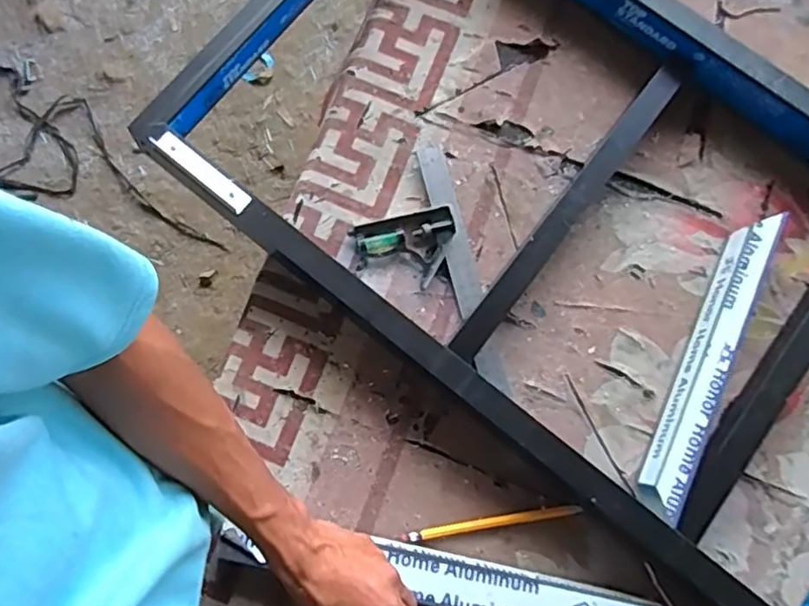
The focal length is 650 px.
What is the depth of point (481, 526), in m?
0.549
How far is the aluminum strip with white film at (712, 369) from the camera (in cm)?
57.2
